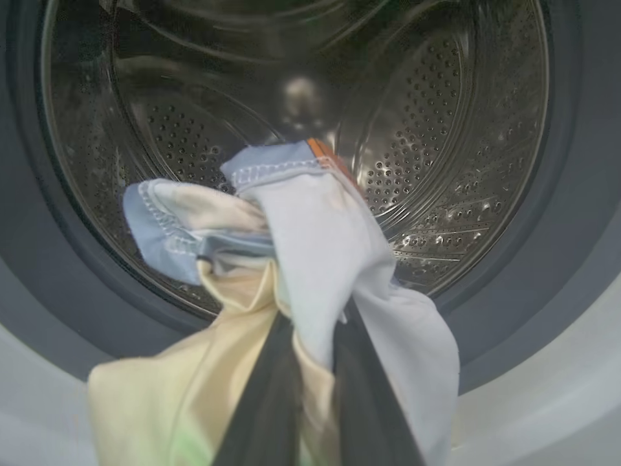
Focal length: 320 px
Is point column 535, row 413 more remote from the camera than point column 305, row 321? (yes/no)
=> Yes
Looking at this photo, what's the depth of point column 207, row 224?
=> 0.108 meters
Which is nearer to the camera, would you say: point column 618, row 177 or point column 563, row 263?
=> Point column 618, row 177
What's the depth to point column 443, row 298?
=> 0.251 meters
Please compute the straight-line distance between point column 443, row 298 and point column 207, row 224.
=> 0.208 meters
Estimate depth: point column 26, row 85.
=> 0.143 meters
